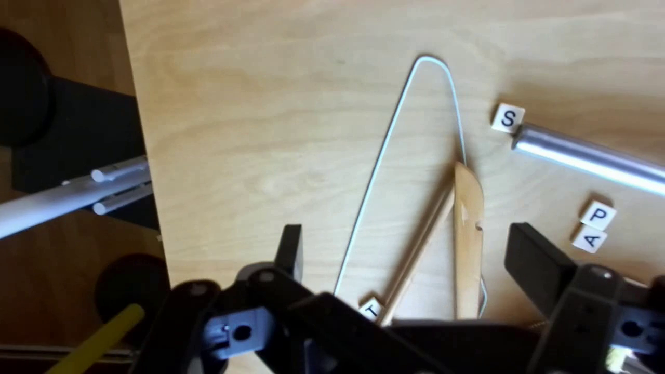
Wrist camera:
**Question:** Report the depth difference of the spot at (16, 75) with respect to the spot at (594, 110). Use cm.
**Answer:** About 85.0 centimetres.

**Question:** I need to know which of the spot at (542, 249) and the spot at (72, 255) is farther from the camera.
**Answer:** The spot at (72, 255).

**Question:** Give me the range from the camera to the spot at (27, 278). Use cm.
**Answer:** About 133.5 centimetres.

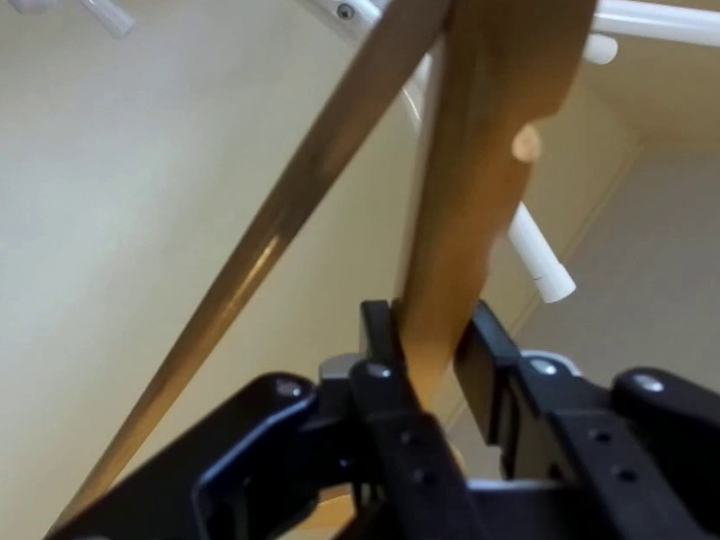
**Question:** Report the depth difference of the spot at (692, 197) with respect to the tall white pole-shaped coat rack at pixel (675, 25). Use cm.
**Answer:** About 139.1 centimetres.

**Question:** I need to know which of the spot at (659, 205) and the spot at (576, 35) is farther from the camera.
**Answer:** The spot at (659, 205).

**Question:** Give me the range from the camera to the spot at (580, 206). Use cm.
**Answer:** About 192.0 centimetres.

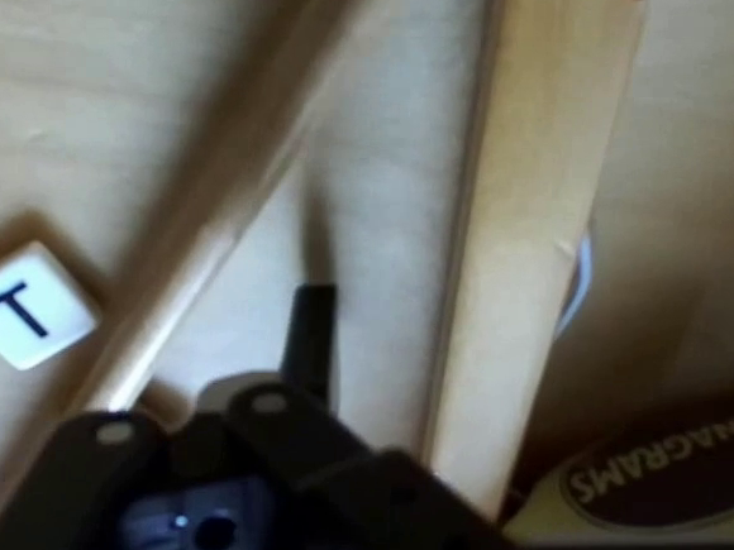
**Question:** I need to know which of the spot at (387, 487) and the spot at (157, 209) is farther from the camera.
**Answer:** The spot at (157, 209).

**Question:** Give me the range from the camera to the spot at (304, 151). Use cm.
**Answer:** About 14.9 centimetres.

